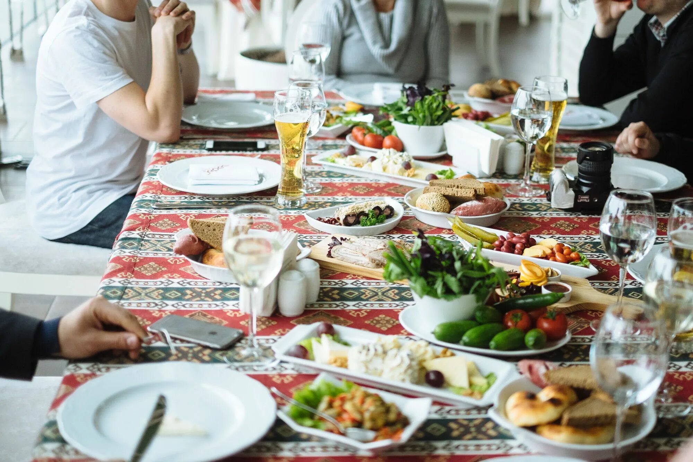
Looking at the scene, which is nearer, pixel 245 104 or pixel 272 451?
pixel 272 451

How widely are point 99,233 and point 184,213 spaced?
0.57m

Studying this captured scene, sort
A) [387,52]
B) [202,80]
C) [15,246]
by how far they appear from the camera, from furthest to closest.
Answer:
[202,80] > [387,52] > [15,246]

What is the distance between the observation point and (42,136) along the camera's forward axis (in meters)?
2.18

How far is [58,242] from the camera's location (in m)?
2.07

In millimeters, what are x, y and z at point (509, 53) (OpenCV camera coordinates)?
(1646, -1784, 7184)

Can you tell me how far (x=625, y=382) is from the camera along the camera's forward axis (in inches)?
31.3

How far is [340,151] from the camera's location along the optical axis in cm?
206

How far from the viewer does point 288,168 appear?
1.65 metres

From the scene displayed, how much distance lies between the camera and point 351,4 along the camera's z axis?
3.21m

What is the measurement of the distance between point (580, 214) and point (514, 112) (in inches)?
11.6

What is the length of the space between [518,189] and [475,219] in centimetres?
35

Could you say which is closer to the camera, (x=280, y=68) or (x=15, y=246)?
(x=15, y=246)

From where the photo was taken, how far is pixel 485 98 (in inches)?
96.8

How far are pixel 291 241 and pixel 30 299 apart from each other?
188cm

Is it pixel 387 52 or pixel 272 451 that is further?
pixel 387 52

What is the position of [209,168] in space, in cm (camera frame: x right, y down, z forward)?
(-34, -15, 178)

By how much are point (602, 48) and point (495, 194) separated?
1.40 metres

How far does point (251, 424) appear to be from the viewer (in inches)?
33.7

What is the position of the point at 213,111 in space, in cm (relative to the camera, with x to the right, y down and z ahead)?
(-45, -41, 243)

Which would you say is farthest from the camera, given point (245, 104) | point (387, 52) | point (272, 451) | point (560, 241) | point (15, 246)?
point (387, 52)

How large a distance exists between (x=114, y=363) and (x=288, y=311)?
0.96 feet

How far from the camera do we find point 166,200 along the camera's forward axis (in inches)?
66.1
